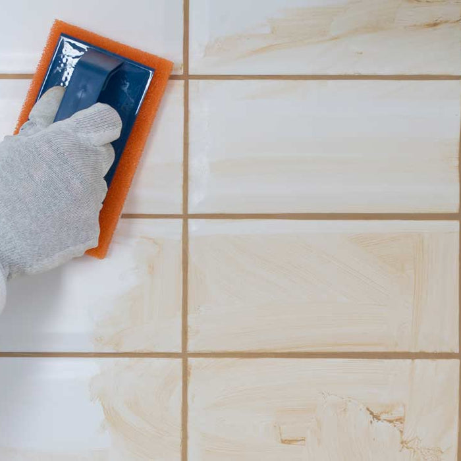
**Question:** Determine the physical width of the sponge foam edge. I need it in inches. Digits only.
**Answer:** 4.1

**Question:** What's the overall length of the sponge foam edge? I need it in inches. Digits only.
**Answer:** 6.4

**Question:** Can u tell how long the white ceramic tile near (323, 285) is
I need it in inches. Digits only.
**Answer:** 7.8

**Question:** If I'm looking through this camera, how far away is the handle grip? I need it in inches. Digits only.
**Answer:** 21.8

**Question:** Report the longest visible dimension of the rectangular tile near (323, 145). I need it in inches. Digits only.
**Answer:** 7.8

